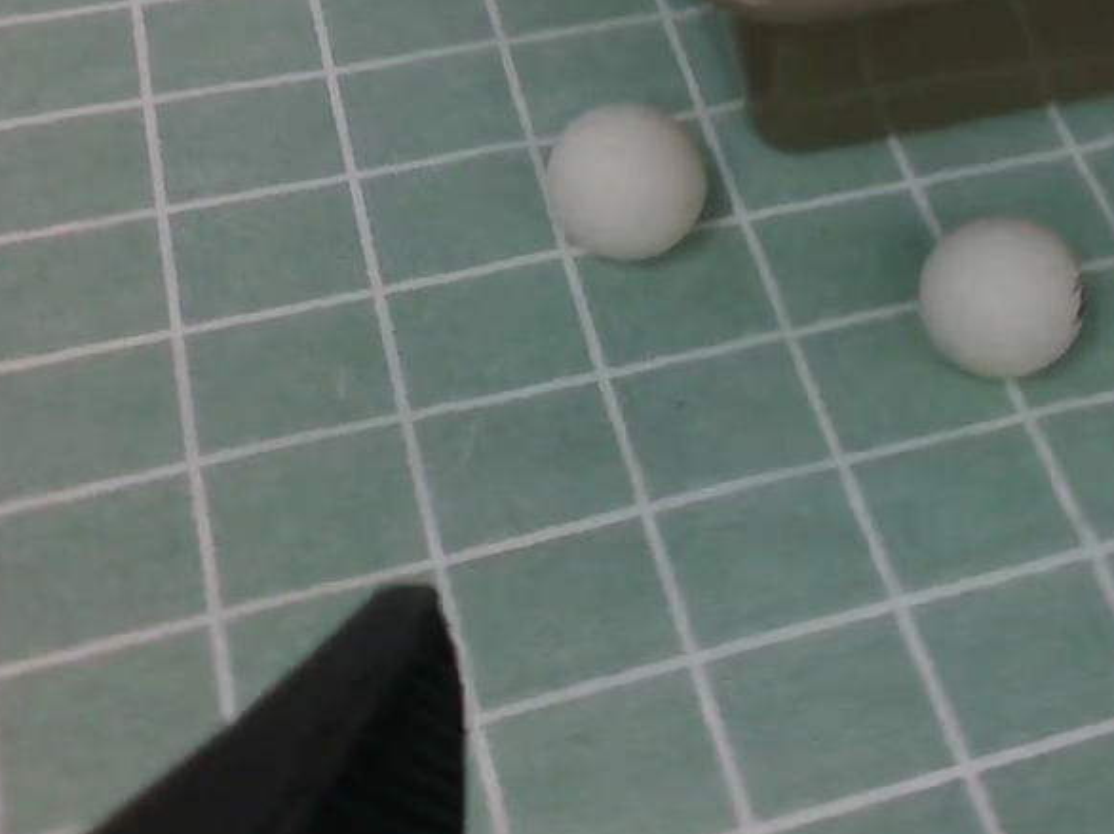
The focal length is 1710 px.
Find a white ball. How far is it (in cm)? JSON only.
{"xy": [630, 185], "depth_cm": 41.5}
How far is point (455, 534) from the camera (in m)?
0.386
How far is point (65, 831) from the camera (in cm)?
33.9
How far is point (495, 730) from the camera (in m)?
0.358
